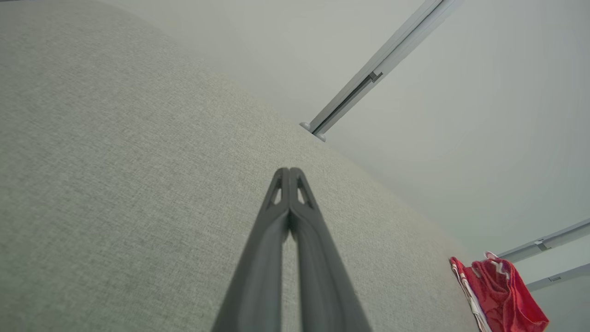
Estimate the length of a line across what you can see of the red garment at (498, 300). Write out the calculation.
True size ≈ 8.1 cm
Edges: (483, 311), (524, 284)
Apparent size = √((524 - 483)² + (311 - 284)²) = 49 px
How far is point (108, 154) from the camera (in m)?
0.186
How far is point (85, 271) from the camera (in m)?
0.135
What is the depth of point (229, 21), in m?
0.615
